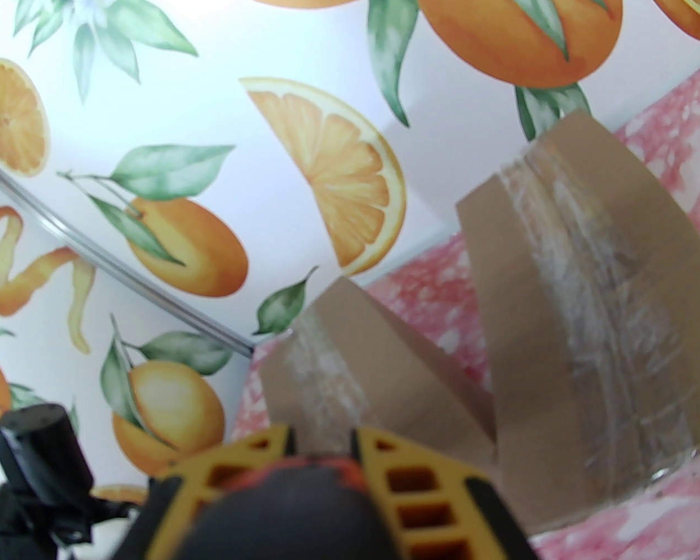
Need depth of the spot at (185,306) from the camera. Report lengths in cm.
About 79.8 centimetres.
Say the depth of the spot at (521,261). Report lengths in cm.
18.9 centimetres, roughly.
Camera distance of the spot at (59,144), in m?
It's 0.474 metres away.
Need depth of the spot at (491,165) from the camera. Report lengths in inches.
Roughly 17.6 inches.
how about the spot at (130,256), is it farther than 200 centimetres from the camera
No.
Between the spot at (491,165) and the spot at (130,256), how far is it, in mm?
I'd say 715 millimetres.
